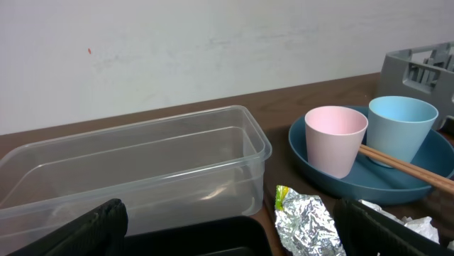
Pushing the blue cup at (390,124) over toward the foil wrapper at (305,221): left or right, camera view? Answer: left
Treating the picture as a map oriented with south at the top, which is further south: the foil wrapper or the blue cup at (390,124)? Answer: the blue cup
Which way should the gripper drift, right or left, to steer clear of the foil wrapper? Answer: left
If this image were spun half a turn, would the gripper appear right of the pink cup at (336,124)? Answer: yes
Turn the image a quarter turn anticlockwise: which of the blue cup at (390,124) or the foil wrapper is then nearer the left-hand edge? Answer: the blue cup
